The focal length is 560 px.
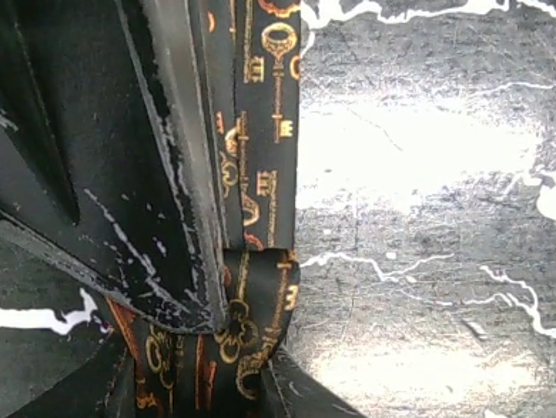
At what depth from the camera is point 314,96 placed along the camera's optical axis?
153 millimetres

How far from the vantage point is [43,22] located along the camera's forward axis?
65mm

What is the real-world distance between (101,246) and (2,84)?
0.032m

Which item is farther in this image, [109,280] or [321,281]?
[321,281]

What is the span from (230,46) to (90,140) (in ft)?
0.227

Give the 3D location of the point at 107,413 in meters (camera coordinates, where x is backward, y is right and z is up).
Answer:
(-0.081, -0.026, -0.032)

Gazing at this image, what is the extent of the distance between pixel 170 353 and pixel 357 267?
2.44 inches

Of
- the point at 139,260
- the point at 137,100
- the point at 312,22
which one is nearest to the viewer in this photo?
the point at 137,100

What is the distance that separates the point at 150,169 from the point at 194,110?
0.46 inches

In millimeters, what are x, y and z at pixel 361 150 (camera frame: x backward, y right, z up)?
(-155, 22, 15)

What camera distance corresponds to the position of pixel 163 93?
67mm

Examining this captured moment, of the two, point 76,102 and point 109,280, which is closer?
point 76,102

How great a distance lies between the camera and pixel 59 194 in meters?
0.083

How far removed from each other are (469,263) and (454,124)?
38 millimetres

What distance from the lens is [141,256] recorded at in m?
0.094

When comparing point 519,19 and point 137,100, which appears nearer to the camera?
point 137,100

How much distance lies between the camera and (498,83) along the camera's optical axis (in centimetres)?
15.7

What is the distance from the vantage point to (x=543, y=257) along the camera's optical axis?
161 mm

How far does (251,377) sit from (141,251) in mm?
31

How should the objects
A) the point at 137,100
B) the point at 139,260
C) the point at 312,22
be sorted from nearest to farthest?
the point at 137,100, the point at 139,260, the point at 312,22

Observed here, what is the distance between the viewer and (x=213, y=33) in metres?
0.136

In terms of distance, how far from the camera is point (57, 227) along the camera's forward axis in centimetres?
8.8

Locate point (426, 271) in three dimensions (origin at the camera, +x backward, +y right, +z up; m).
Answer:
(-0.158, 0.041, -0.018)
